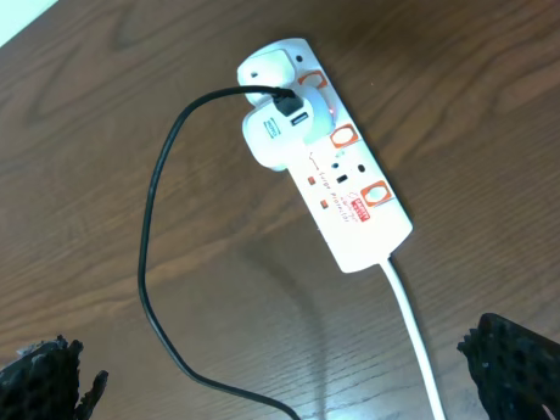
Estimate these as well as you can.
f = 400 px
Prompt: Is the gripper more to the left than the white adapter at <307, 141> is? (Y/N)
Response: Y

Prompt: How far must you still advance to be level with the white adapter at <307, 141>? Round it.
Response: Roughly 9 in.

